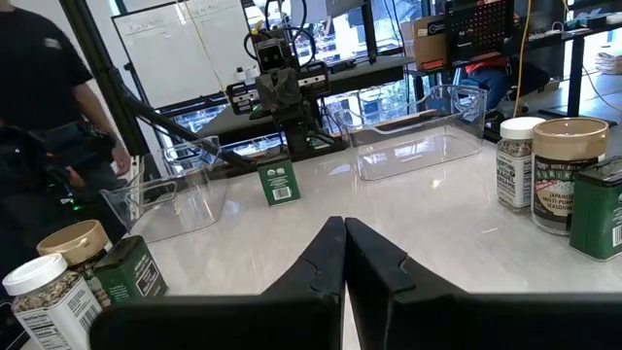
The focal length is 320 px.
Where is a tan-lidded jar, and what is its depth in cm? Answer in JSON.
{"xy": [569, 137], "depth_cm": 28.5}
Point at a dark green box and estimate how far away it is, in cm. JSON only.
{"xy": [128, 273], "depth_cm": 32.0}
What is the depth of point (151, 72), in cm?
353.5
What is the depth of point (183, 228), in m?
0.520
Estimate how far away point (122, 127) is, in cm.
68.0
